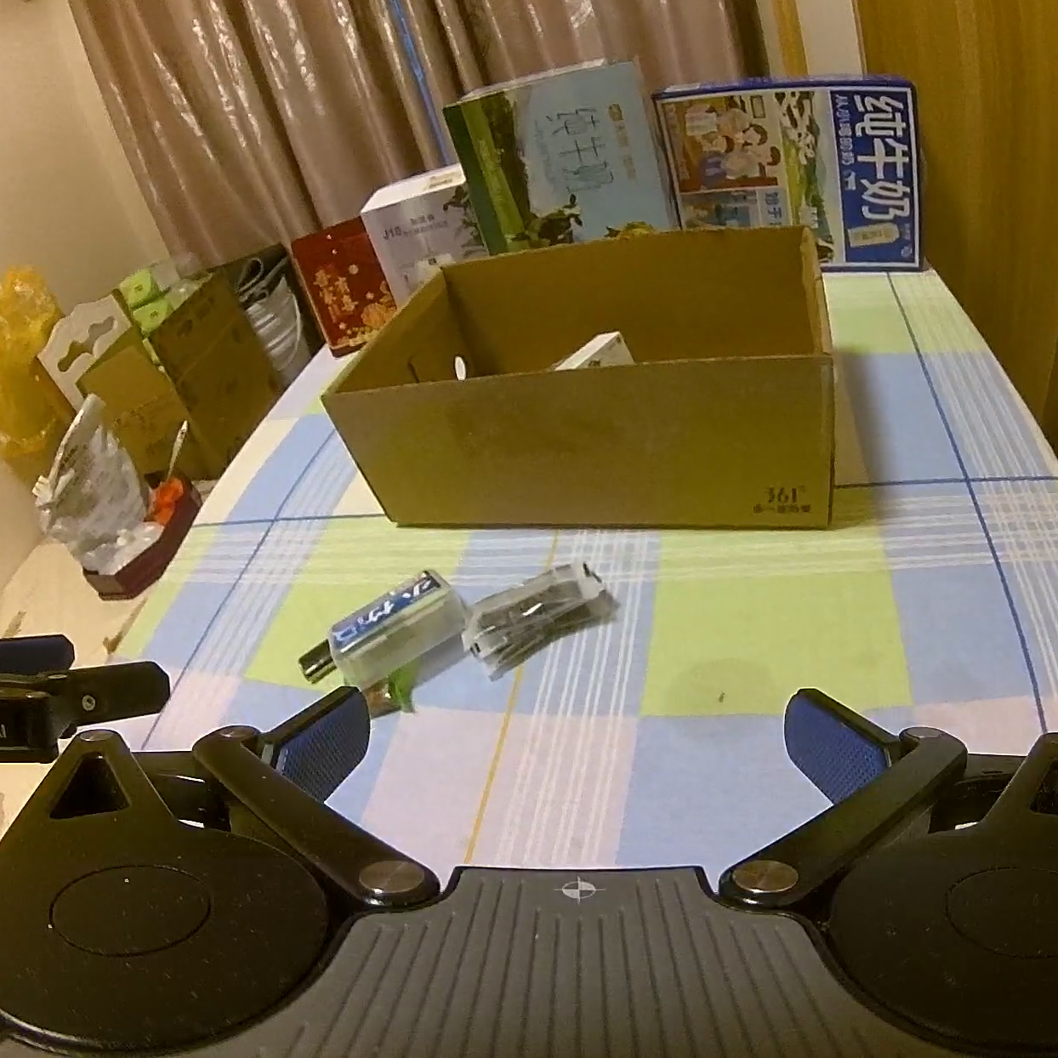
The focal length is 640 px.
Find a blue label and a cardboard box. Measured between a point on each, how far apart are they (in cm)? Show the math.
Blue label: pixel (368, 618), depth ≈ 37.2 cm
Cardboard box: pixel (713, 429), depth ≈ 35.1 cm
Offset in the image plane ≈ 23.1 cm
Depth offset = 37.2 - 35.1 = 2.1 cm
Total distance = √(offset in the image plane² + depth offset²) = √(23.1² + 2.1²) = 23.2 cm
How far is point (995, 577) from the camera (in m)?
0.33
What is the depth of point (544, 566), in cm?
42.6
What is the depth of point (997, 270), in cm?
65.3
